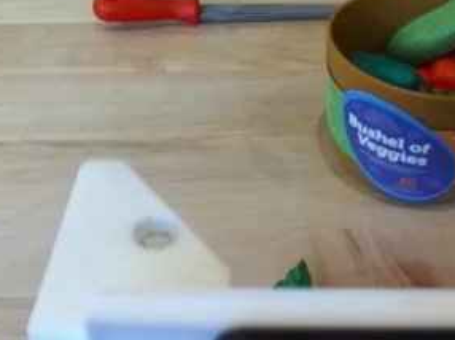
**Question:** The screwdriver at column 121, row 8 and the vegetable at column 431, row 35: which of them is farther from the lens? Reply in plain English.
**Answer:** The farther one is the screwdriver.

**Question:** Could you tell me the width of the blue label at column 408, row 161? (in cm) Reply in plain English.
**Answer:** Somewhere near 7.9 centimetres.

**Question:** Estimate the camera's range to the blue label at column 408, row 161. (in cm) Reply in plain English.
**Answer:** Its depth is about 35.7 centimetres.

